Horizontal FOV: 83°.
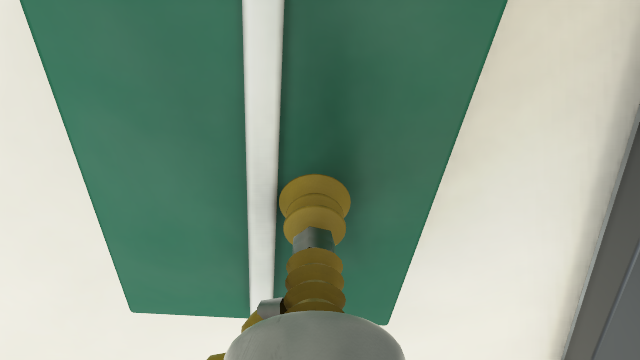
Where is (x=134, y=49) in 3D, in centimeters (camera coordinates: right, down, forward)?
(-4.9, -3.4, 9.4)

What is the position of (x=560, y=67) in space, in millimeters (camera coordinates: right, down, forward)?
(95, -45, 142)

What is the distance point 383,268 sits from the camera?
146 mm

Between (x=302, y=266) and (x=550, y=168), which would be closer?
(x=302, y=266)

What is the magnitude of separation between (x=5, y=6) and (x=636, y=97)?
0.808ft

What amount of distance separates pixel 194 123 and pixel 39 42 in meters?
0.042

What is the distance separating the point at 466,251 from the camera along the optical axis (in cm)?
20.3

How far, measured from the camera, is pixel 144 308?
0.528 feet

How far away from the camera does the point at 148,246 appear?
5.42 inches

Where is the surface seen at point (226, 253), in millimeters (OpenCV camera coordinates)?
(-36, 29, 140)

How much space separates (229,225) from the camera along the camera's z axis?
0.131 m

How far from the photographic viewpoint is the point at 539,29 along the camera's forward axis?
13.4cm

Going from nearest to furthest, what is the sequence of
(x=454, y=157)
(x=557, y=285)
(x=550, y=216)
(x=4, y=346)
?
(x=454, y=157)
(x=550, y=216)
(x=557, y=285)
(x=4, y=346)

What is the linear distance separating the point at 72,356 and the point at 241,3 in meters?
0.296

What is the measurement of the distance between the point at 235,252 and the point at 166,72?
72mm

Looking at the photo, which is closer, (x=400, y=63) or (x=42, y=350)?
(x=400, y=63)

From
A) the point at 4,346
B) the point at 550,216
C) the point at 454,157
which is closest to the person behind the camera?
the point at 454,157

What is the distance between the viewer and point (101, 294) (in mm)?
223

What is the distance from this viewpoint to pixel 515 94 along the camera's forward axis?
5.85 inches

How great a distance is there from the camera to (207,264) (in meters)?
0.144

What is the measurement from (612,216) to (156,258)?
219 mm

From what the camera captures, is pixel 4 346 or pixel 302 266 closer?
pixel 302 266

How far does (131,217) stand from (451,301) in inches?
7.61
